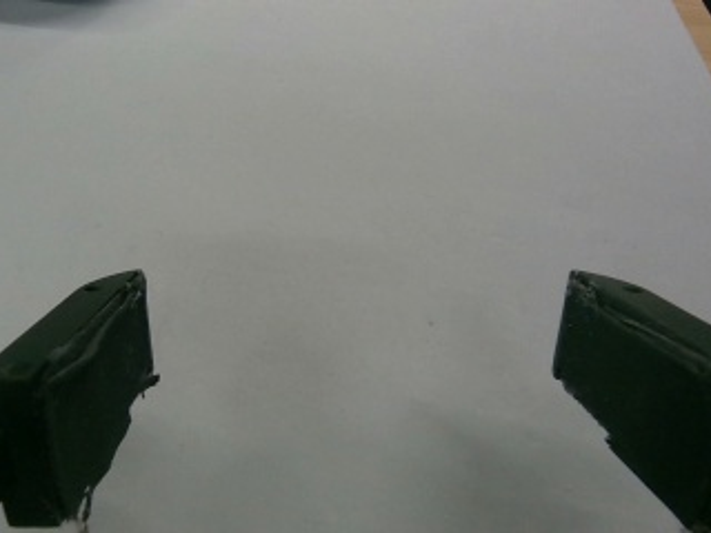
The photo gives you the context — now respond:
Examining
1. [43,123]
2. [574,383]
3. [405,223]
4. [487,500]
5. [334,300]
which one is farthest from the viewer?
[43,123]

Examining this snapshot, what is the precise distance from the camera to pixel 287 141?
0.635ft

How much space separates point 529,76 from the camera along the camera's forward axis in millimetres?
237

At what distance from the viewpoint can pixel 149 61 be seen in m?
0.23

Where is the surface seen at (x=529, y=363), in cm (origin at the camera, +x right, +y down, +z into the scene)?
(4.8, 2.7, 13.9)

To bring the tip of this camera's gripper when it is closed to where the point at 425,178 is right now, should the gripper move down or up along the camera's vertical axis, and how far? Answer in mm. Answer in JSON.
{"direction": "up", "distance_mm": 39}

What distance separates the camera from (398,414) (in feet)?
0.41

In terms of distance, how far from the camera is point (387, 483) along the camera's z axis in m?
0.12

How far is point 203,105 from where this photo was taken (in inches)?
8.15

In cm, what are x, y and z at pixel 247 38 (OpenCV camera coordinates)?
(-5.7, -12.0, 24.9)

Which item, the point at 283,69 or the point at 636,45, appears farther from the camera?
the point at 636,45

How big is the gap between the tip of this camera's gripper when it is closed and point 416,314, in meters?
0.04

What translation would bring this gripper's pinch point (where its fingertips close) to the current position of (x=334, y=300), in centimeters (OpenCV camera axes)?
(-0.5, 0.4, 3.3)

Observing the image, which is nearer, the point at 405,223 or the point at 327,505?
the point at 327,505

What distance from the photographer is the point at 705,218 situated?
18.1 cm

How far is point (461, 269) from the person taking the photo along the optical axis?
6.20 inches

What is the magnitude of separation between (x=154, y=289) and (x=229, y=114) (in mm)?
95

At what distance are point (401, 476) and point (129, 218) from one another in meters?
0.12

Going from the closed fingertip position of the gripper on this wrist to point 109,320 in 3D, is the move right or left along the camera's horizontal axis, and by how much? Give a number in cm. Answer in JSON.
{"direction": "left", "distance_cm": 3.7}

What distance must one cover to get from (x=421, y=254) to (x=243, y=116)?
101 millimetres

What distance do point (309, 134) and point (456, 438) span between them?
0.13 meters

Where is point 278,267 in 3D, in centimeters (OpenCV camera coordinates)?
(-2.5, 0.0, 15.2)

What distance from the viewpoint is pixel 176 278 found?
0.478 ft

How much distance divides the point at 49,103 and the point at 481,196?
18.6 centimetres

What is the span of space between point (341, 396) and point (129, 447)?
0.177ft

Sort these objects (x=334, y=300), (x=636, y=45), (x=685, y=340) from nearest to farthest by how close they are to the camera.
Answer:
(x=685, y=340), (x=334, y=300), (x=636, y=45)

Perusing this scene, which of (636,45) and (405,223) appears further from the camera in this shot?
(636,45)
